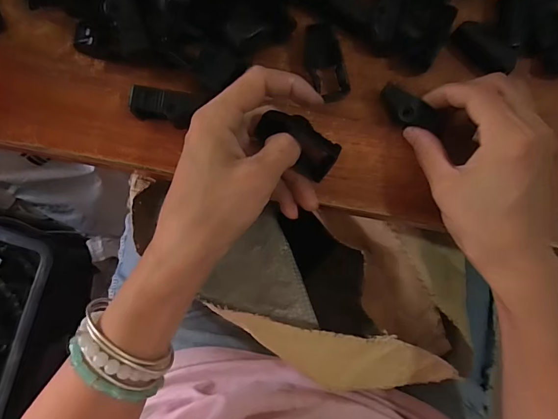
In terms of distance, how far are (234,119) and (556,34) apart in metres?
0.229

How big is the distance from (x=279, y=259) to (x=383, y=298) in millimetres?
101

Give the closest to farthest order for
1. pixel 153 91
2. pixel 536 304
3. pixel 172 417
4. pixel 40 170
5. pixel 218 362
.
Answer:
pixel 536 304
pixel 153 91
pixel 172 417
pixel 218 362
pixel 40 170

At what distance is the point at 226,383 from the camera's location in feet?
1.121

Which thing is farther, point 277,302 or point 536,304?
point 277,302

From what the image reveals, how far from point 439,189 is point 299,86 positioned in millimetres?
104

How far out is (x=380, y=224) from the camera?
35.0 centimetres

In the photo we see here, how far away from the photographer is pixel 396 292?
1.150ft

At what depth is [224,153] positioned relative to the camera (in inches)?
7.67

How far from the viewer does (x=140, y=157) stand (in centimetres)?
26.2

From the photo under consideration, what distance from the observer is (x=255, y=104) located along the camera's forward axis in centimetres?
20.8

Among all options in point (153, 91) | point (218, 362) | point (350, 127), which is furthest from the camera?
point (218, 362)

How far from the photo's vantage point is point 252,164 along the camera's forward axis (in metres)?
0.194

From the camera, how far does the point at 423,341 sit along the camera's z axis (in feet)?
1.138

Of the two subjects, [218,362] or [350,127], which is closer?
[350,127]

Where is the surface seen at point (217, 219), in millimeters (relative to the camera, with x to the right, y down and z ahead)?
(-30, 5, 189)

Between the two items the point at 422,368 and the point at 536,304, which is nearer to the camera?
the point at 536,304

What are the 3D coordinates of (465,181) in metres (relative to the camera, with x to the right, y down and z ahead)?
(0.106, -0.016, 0.218)

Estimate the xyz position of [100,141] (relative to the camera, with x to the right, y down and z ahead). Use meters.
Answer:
(-0.122, -0.047, 0.262)

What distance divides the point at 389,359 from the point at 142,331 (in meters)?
0.192

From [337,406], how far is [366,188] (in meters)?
0.186

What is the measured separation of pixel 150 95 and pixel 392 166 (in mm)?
167

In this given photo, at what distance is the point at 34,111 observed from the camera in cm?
26.2
